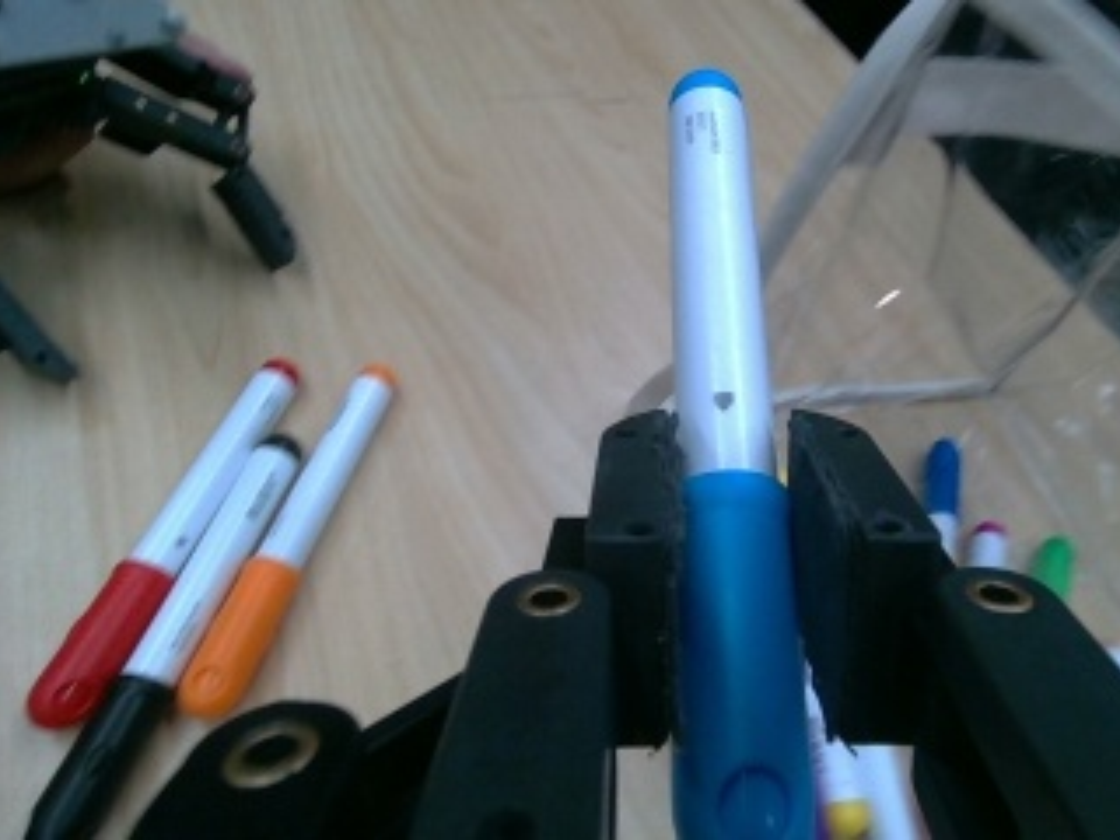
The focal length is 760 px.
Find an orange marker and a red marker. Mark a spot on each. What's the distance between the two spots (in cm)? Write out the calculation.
Orange marker: at (243, 631), depth ≈ 22.4 cm
Red marker: at (82, 670), depth ≈ 20.8 cm
Difference across the image ≈ 3.6 cm
Depth difference = 22.4 − 20.8 = 1.6 cm
Total distance = √(difference across the image² + depth difference²) = √(3.6² + 1.6²) = 3.9 cm
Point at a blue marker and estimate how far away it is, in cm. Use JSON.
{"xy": [743, 775], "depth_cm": 8.3}
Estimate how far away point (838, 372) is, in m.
0.378
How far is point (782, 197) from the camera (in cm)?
21.6
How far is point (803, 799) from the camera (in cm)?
8.4
